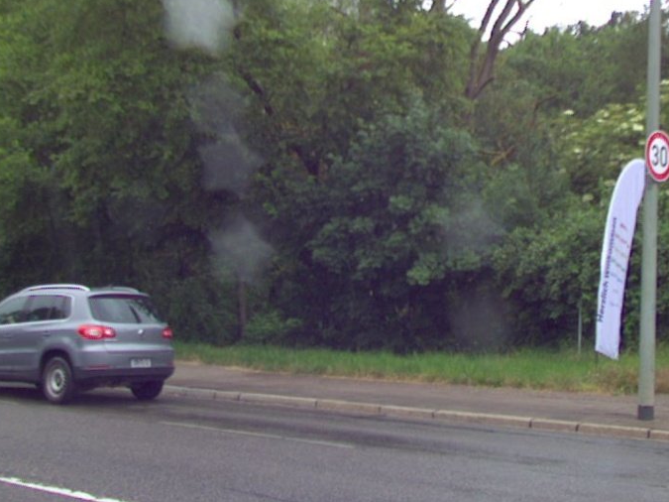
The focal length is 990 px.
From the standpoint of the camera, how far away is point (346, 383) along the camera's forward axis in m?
17.2

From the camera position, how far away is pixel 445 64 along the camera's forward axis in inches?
907

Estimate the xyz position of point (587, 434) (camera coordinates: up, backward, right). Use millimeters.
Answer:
(-2117, -11720, 3006)

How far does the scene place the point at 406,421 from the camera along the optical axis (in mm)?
12942

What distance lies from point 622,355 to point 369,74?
8.00 metres

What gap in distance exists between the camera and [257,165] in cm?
2168

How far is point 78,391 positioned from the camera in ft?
44.5

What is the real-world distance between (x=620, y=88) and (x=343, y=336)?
34188 millimetres

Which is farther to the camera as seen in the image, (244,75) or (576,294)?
(244,75)

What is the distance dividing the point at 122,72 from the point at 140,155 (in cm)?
477

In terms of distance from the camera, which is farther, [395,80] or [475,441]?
[395,80]

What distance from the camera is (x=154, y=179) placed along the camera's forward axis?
2058cm

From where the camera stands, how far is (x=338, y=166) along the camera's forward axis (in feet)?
65.0

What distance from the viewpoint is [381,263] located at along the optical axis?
19645mm

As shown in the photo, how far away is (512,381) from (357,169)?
238 inches

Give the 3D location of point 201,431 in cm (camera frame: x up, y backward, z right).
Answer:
(-197, -1113, -150)

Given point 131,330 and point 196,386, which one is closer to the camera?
point 131,330

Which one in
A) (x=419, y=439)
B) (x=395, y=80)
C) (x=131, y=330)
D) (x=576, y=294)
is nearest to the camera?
(x=419, y=439)

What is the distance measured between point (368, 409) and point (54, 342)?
4528mm

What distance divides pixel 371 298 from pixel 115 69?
691 centimetres

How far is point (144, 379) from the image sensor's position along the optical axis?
1310 cm

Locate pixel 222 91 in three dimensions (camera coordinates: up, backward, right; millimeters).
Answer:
(3593, -23068, -2594)

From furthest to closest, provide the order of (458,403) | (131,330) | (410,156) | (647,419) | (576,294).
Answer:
(410,156)
(576,294)
(458,403)
(131,330)
(647,419)
